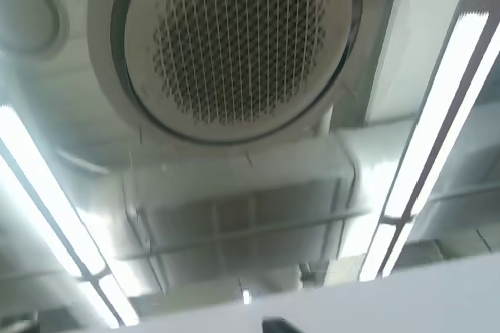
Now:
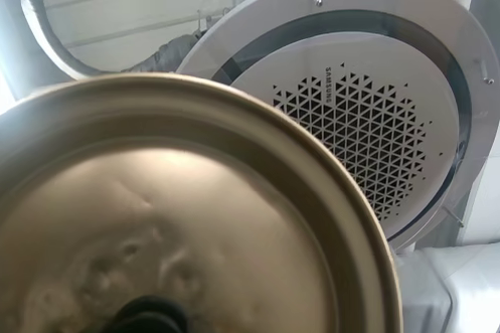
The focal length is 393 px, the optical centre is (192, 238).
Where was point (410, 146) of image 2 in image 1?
[313, 22]
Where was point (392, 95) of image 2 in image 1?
out of view
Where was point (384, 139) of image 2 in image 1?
[290, 16]
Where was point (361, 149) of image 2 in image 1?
[272, 27]
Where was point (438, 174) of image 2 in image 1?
[336, 50]
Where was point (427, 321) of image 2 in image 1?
[336, 191]
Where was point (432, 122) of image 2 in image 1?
[329, 0]
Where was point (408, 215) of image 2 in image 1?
[314, 90]
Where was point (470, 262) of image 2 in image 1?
[373, 139]
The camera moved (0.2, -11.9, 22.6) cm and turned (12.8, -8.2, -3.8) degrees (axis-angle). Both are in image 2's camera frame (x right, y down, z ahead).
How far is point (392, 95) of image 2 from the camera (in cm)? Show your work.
In image 1: out of view, so can't triangulate
Estimated depth ≈ 99.4 cm
